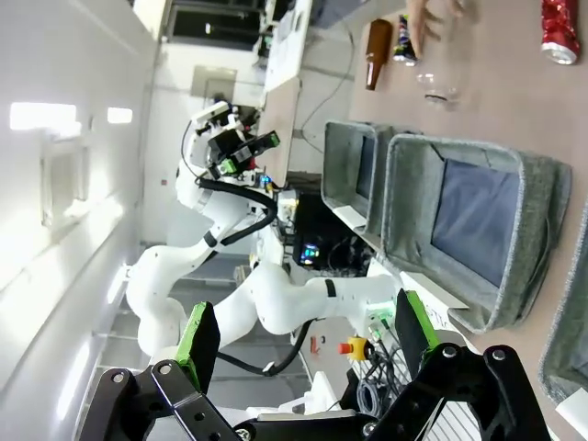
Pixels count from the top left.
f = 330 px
How much distance separates the camera from the spot at pixel <310, 147> in meters? Answer in a sentence.
Answer:
The spot at pixel <310, 147> sits about 2.02 meters away.
Depth of the spot at pixel <73, 200> from the viewer in meters? Tell me briefly.
Answer:
Close to 2.90 meters.
Nearer to camera: the spot at pixel <87, 111>, or the spot at pixel <176, 108>? Tell me briefly.
Answer:
the spot at pixel <87, 111>
So how far is the spot at pixel <176, 108> from the spot at pixel <310, 147> in meters? Answer in a sentence.
Answer:
I'd say 4.09 meters.
